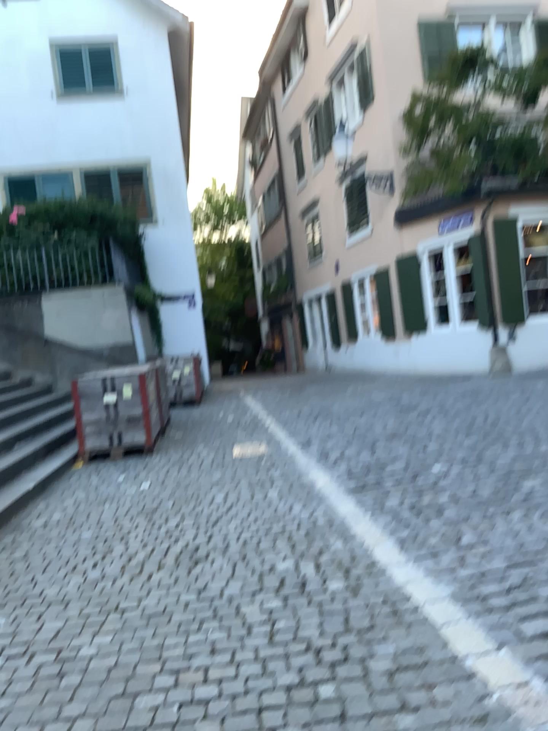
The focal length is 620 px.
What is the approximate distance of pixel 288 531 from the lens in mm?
3898

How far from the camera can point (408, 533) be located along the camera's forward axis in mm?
3566

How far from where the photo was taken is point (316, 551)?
351 cm

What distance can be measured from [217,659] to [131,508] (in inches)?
95.1

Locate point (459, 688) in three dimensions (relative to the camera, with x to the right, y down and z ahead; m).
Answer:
(0.64, 1.13, 2.11)

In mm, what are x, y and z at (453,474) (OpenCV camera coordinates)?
(1344, 864, 4570)

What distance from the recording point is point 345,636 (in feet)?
8.28

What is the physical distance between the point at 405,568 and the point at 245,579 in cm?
82

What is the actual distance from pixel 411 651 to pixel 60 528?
2896 mm

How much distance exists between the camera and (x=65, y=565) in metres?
3.65

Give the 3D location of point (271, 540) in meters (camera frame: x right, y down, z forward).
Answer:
(-0.01, 1.12, 3.78)

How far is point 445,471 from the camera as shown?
468 centimetres

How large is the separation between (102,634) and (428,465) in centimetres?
296

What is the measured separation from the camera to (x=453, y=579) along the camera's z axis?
2914 mm

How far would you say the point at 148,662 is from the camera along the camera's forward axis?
247cm

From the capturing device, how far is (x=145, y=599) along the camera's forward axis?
3.07 meters
